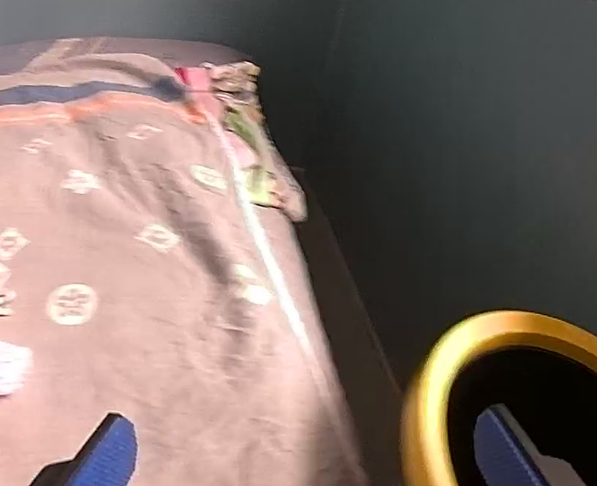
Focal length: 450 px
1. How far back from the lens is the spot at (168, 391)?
Roughly 29.5 centimeters
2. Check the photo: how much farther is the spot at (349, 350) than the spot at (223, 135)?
Roughly 38.4 centimeters
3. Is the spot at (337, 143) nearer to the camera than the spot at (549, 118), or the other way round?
The spot at (549, 118)
